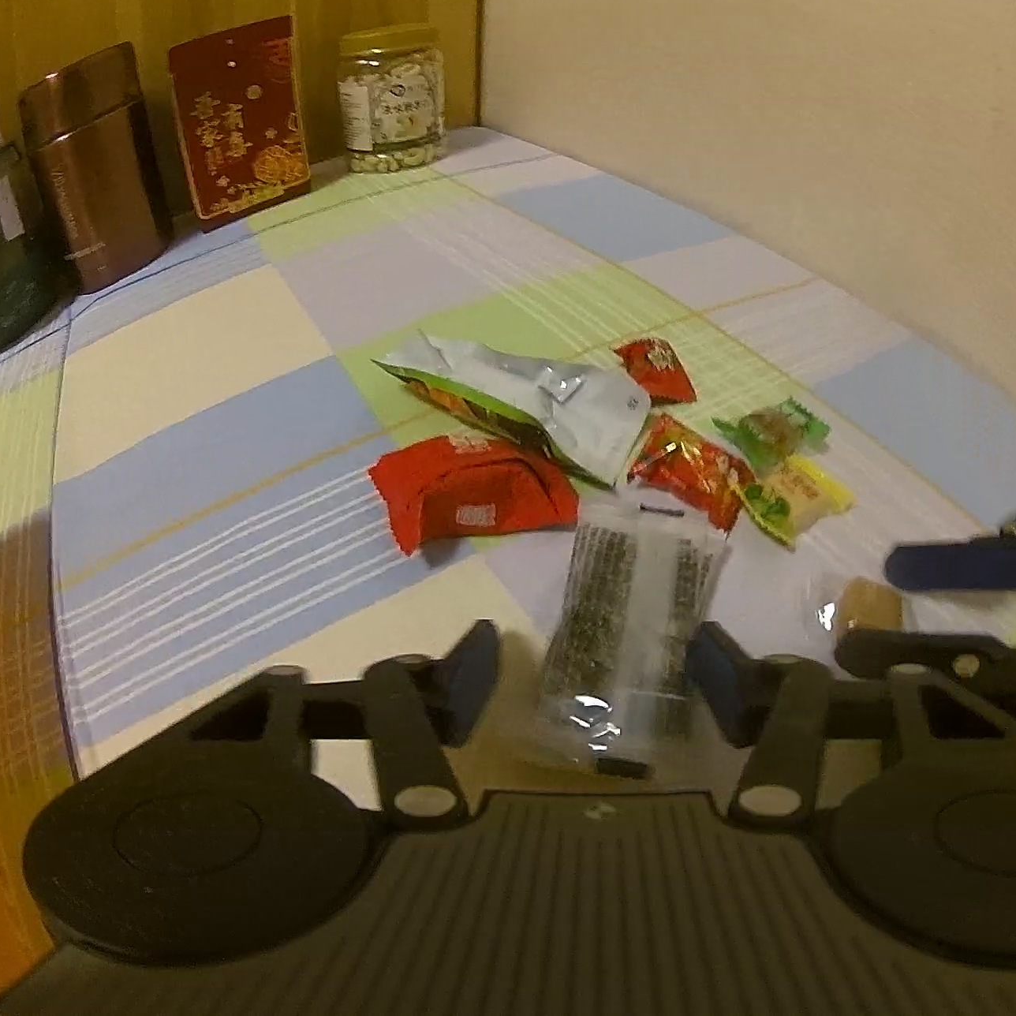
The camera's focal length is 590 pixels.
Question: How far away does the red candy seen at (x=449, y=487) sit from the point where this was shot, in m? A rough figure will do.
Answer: 0.19 meters

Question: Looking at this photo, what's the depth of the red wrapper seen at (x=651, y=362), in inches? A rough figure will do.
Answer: 10 inches

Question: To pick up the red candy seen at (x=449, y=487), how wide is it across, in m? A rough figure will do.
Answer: 0.04 meters

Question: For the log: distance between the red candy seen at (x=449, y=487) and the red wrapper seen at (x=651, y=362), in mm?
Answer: 109 millimeters

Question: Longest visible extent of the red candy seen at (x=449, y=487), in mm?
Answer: 62 millimeters

